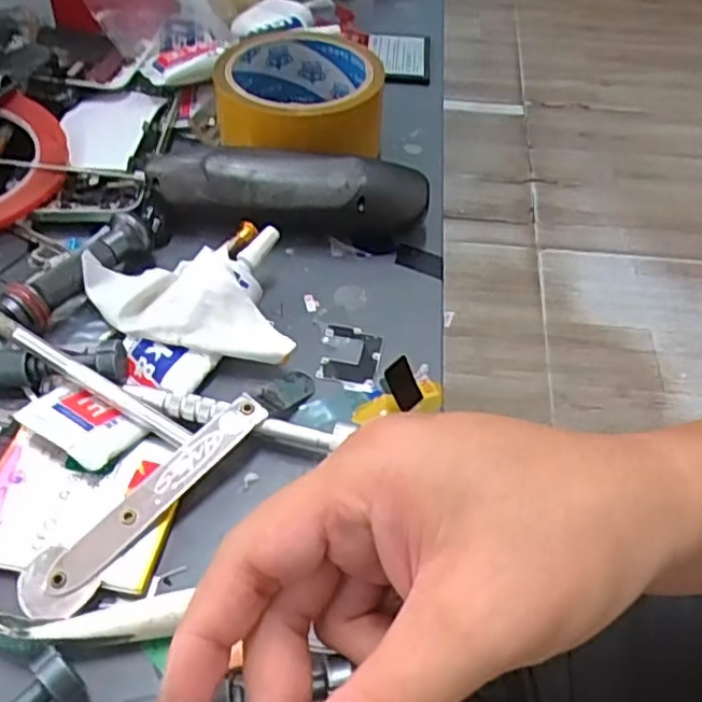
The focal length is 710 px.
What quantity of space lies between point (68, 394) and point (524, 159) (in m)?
1.728

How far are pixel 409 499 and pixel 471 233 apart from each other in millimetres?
1465

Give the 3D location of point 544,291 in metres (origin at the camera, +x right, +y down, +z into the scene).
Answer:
(0.389, -0.120, 1.425)

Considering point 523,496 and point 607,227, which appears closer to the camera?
point 523,496

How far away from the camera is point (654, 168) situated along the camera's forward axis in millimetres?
1737

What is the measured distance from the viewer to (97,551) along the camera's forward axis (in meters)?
0.250

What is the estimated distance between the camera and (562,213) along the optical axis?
1651 mm

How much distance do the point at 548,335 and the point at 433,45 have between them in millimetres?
900

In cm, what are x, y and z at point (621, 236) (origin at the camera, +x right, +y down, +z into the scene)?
(59.7, -25.3, 156.2)

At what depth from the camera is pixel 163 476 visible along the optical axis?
0.266 meters

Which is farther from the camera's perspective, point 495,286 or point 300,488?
point 495,286

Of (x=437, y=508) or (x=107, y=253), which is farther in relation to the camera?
(x=107, y=253)

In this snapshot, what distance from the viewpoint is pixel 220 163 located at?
363mm

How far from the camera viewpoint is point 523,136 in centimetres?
194.0

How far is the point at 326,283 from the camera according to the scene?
1.166ft

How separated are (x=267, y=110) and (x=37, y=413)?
19.5cm

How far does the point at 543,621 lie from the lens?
0.586 feet

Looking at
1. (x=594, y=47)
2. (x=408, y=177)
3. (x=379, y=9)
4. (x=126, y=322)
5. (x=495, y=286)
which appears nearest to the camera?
(x=126, y=322)

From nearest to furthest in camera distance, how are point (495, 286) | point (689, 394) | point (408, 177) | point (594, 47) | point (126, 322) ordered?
point (126, 322), point (408, 177), point (689, 394), point (495, 286), point (594, 47)

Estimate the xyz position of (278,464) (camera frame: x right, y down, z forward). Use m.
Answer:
(-0.029, 0.046, 0.288)

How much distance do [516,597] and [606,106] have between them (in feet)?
6.869

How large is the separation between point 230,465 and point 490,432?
0.123 metres

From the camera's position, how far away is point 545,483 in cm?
19.3
